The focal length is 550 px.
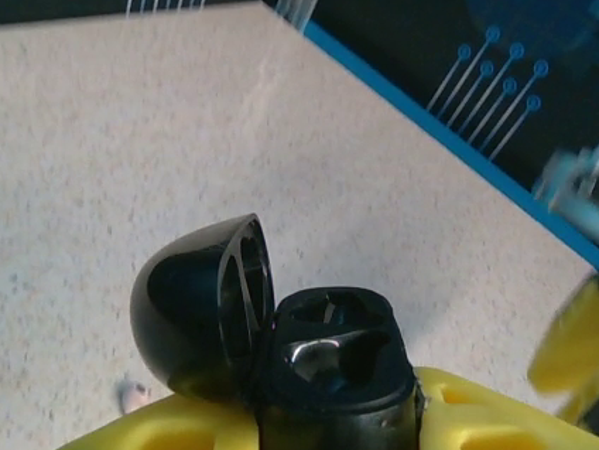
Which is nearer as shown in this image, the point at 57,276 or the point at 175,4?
the point at 57,276

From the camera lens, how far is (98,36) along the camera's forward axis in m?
0.564

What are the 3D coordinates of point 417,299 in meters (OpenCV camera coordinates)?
(0.102, 0.064, 0.473)

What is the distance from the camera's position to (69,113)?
18.50 inches

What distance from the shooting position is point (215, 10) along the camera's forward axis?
0.701 m

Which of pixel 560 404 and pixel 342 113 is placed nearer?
pixel 560 404

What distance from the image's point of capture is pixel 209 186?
473 mm

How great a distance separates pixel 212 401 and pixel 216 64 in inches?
22.87

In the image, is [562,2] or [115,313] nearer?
[115,313]

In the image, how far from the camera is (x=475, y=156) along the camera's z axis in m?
0.717

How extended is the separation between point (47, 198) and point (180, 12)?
0.356 m

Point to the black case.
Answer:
[336,377]

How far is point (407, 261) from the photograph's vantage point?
0.502 meters

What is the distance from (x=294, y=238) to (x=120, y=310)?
159 mm

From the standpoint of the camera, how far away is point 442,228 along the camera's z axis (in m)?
0.559

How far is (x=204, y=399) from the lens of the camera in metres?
0.074

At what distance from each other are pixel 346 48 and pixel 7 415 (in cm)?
65.1

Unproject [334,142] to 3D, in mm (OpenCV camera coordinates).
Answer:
(38, -90, 593)
